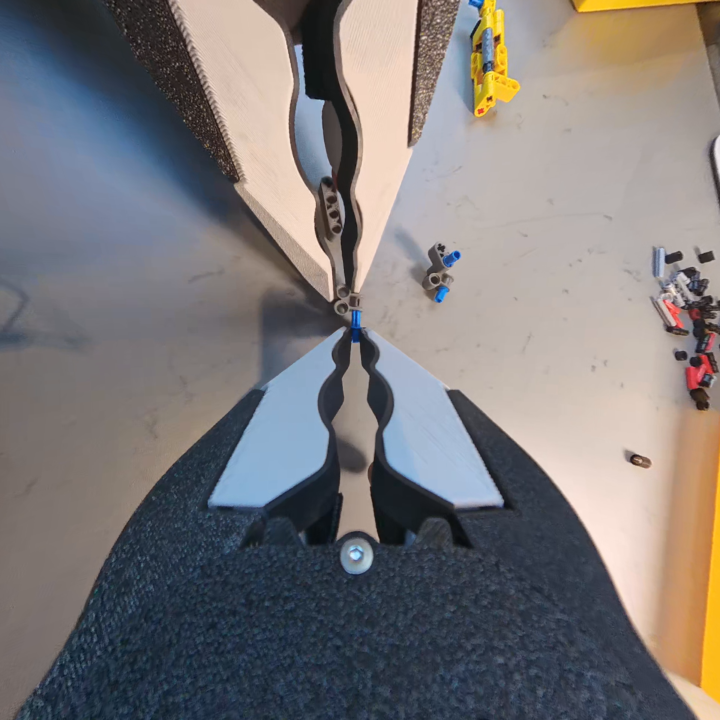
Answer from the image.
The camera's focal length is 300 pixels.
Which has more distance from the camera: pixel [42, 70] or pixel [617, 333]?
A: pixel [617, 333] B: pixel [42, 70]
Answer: A
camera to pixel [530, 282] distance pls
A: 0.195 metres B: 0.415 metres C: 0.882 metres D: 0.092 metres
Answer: A
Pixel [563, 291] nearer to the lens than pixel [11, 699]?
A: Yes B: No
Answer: B
